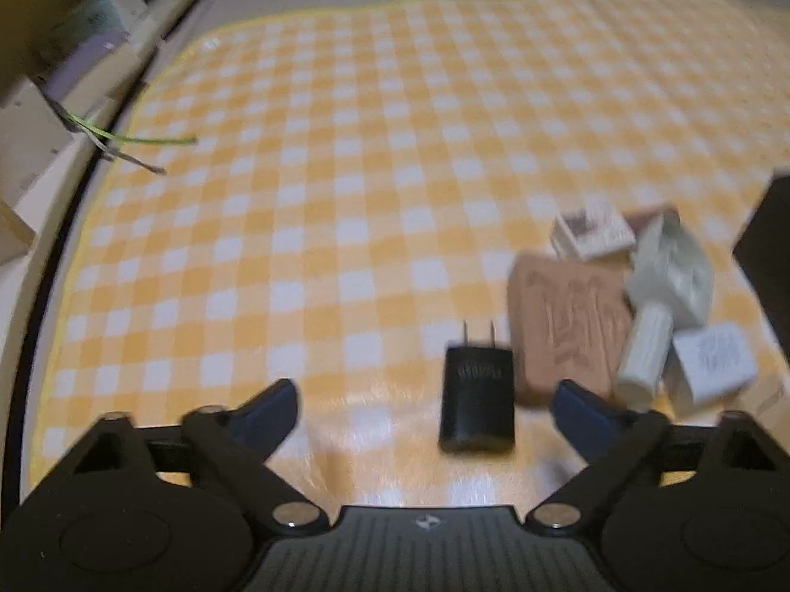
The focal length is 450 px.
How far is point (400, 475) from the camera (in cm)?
17.8
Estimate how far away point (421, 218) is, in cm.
25.9
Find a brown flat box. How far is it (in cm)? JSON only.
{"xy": [564, 320], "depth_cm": 19.4}
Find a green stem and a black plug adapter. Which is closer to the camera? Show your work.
Green stem: pixel (136, 140), depth ≈ 32.4 cm
Black plug adapter: pixel (477, 397), depth ≈ 17.6 cm
Comparison: 17.6 < 32.4
Closer to the camera: black plug adapter
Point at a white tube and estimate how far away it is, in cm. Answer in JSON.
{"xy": [644, 354], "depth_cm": 17.0}
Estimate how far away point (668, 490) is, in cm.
6.2
